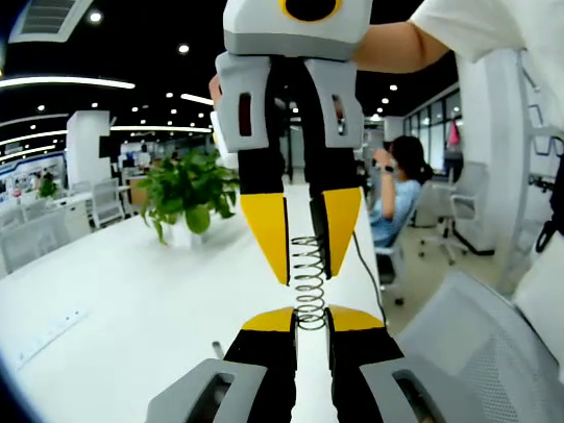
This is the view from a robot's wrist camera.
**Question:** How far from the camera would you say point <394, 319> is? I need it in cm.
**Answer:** Approximately 114.1cm.

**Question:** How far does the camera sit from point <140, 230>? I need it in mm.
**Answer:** Approximately 824mm.

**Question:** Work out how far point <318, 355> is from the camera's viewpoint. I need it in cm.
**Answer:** Approximately 27.1cm.

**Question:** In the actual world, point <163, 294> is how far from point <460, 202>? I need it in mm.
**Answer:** Approximately 2159mm.

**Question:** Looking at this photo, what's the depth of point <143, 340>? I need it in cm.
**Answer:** Approximately 28.0cm.

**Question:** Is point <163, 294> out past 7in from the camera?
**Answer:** Yes.

